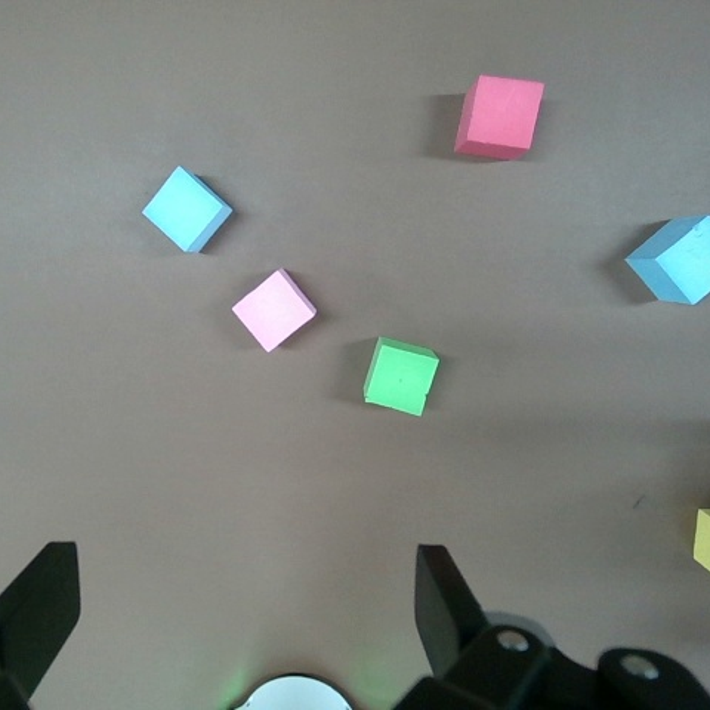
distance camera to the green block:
58.2 centimeters
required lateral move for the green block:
right
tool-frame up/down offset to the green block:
up 1.3 centimeters
